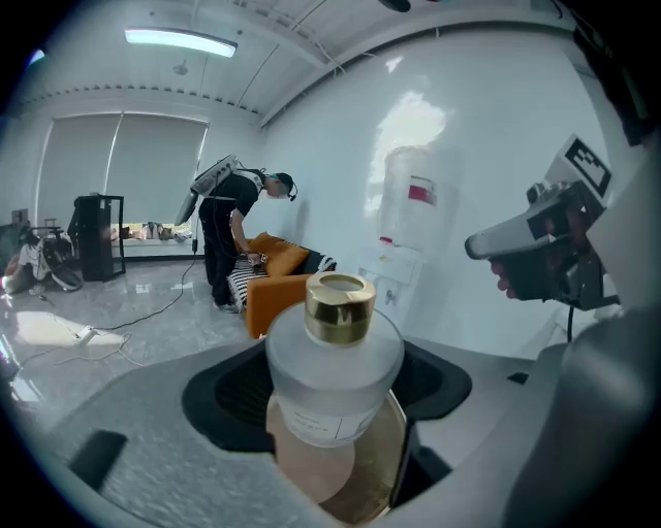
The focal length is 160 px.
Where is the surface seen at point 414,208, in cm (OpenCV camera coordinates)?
(35.3, -22.7, 59.6)

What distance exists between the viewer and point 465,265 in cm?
64.5

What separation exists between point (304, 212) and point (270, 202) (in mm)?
911

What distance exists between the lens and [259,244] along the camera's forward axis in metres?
1.743

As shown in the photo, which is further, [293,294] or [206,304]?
[206,304]

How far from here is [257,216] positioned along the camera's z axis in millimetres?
2428

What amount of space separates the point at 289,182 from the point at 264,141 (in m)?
2.089

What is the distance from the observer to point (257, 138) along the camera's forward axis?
7.759 feet

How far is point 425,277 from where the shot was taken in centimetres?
79.1

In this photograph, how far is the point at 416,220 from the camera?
2.023 ft

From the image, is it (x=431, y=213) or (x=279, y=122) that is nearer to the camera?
(x=431, y=213)

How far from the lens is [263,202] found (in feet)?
7.427

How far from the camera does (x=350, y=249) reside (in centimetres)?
115.9

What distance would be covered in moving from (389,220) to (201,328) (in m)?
1.517

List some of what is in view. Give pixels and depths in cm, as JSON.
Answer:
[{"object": "bottle", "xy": [334, 370], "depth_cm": 7.4}]

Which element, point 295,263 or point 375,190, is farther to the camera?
point 295,263

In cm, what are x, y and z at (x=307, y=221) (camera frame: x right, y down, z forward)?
(-24.2, -41.1, 151.7)

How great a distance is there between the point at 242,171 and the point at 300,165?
71.1 centimetres
